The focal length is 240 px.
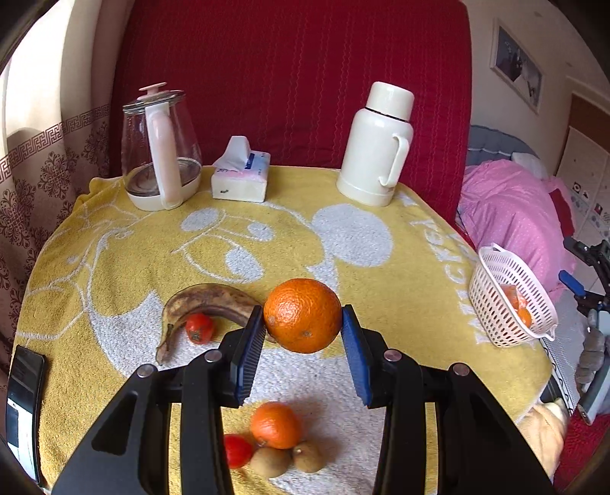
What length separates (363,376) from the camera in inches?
2.76

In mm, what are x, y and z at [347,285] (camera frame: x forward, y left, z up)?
(279, -54, -41)

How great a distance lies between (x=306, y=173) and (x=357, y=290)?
31.6cm

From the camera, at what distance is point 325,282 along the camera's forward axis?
10.93 inches

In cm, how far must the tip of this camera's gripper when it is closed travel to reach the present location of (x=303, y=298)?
3.0

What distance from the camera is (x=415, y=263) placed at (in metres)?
0.329

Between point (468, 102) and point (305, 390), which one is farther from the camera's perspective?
point (468, 102)

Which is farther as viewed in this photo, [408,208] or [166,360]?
[408,208]

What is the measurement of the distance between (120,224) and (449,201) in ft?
4.539

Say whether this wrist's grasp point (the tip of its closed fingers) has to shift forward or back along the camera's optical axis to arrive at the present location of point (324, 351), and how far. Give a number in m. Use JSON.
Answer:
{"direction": "forward", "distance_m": 0.080}

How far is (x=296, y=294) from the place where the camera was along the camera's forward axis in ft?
0.347

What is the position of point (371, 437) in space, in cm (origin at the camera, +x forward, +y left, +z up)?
(14.7, -5.8, -15.8)

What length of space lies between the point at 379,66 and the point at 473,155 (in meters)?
0.954

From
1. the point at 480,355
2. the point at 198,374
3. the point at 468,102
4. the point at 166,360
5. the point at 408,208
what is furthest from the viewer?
the point at 468,102

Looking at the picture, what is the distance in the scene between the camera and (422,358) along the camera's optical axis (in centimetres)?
21.1

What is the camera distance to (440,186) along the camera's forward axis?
1.038 metres

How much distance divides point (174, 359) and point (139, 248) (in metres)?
0.165

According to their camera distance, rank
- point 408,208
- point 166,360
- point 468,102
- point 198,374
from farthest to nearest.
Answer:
point 468,102 > point 408,208 > point 166,360 > point 198,374

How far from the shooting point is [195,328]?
18.3cm

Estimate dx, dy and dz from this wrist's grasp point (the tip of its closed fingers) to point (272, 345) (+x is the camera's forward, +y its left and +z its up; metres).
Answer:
(0.077, 0.028, -0.054)

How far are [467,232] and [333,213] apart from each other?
1176 mm

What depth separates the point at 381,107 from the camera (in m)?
0.344

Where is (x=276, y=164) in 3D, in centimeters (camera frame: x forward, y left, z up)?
(88.3, 10.5, 34.3)

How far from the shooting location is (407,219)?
0.429 metres

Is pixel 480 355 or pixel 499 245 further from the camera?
pixel 499 245

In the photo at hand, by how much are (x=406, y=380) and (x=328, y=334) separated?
1.88 inches

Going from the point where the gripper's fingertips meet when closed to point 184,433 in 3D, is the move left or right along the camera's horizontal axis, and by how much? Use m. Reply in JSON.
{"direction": "left", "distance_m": 0.031}
